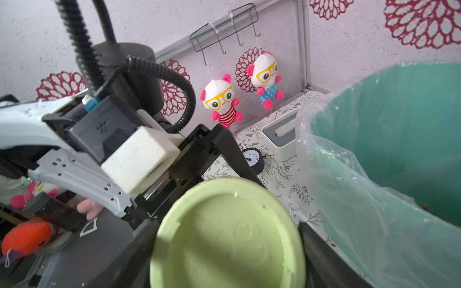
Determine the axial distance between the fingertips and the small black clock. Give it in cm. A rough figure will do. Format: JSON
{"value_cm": 39}
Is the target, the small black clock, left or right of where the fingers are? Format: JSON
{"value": "right"}
